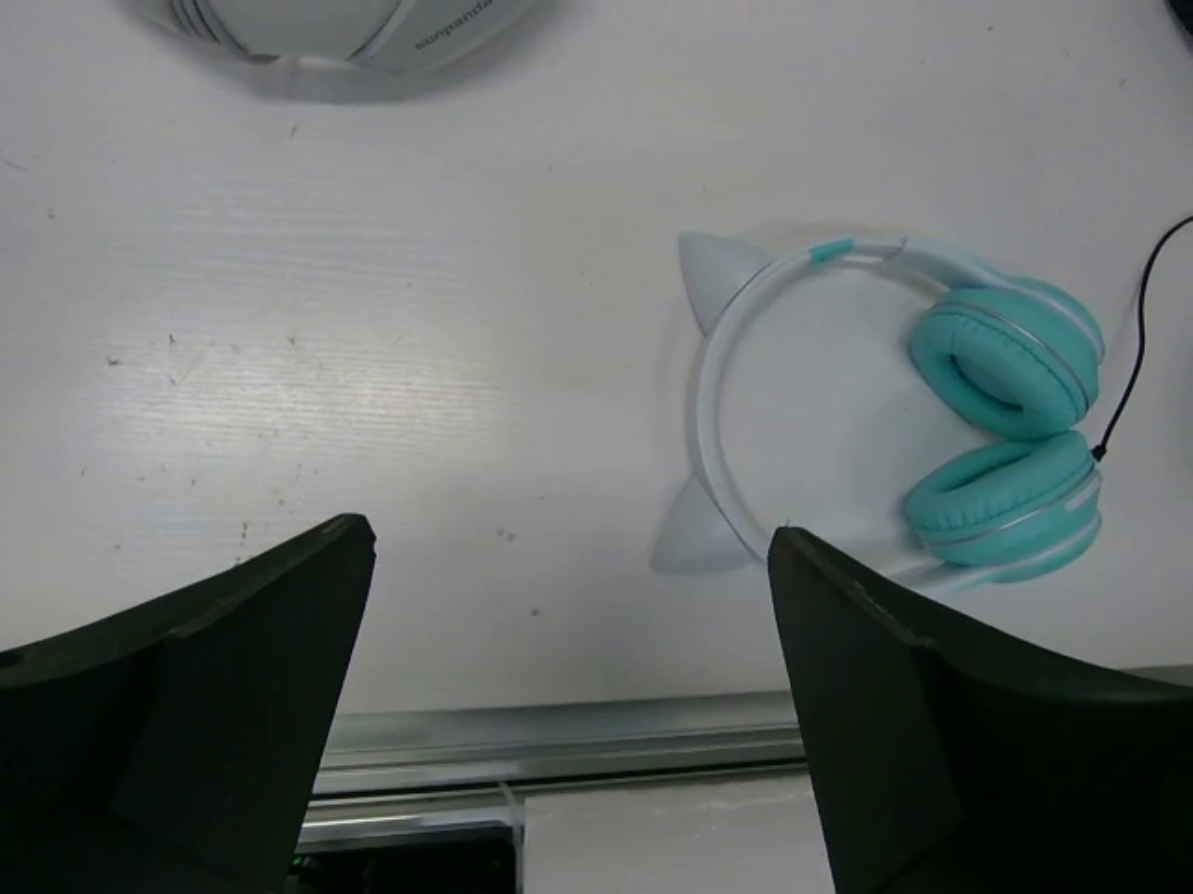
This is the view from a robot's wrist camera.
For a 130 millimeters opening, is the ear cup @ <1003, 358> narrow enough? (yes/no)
Yes

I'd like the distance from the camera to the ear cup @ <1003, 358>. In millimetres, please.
About 329 millimeters

